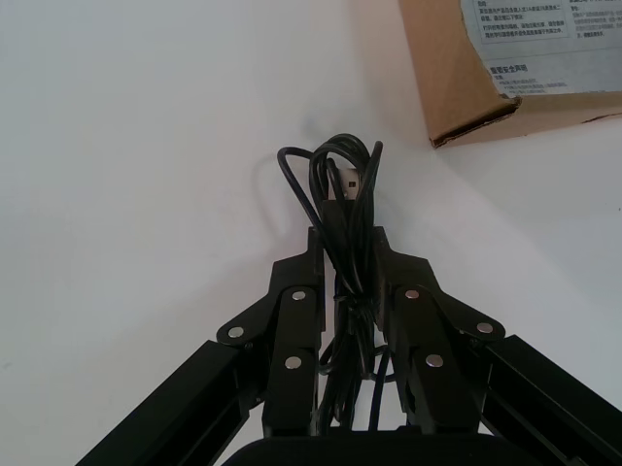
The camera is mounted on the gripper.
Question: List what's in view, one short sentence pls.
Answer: A black gripper, a bundled black cable, and part of a cardboard box with a printed label on a white surface.

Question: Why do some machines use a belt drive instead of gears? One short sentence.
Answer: Belts run quieter, need no lubrication, and can absorb shock between shafts.

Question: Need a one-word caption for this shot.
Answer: Cable

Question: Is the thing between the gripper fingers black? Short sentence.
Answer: Yes, it's mostly black.

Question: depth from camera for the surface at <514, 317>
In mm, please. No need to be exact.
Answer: 213

